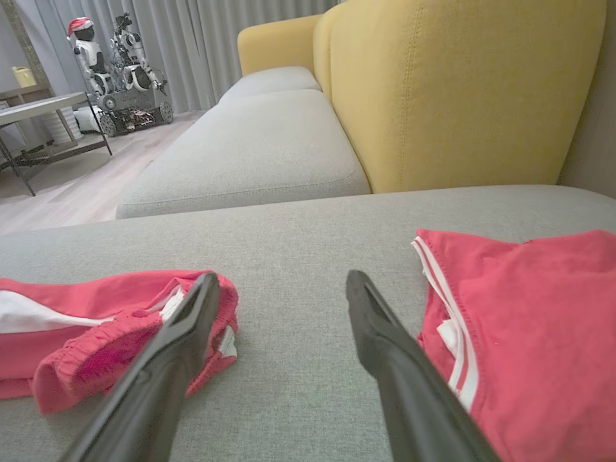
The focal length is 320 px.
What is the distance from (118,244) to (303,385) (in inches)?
12.92

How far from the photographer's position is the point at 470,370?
198 millimetres

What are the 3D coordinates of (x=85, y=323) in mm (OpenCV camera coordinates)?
(-167, 69, 216)

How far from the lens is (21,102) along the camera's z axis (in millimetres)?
2274

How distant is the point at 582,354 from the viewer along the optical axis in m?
0.195

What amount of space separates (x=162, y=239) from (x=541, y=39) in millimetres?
585

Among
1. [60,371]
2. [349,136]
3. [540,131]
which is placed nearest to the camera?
[60,371]

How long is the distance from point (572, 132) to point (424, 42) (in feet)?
0.947

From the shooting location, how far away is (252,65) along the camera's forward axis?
2.703m

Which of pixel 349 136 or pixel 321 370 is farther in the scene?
pixel 349 136

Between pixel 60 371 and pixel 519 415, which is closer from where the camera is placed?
pixel 60 371

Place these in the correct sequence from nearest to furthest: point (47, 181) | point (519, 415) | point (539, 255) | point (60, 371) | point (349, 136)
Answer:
point (60, 371) < point (519, 415) < point (539, 255) < point (349, 136) < point (47, 181)

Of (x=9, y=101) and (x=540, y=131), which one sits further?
(x=9, y=101)

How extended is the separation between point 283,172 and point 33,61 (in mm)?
3434

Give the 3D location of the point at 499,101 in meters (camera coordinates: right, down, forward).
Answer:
(0.285, -0.193, 0.510)

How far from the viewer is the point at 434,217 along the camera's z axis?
395 mm

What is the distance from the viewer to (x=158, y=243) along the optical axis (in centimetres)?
38.9

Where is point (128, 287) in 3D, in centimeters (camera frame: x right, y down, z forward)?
(-14.1, 4.4, 23.2)

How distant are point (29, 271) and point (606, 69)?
0.847m

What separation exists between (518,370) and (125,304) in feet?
0.896

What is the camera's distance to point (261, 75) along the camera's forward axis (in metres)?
2.305

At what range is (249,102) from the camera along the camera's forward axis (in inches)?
51.15

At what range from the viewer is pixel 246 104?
128.4 cm
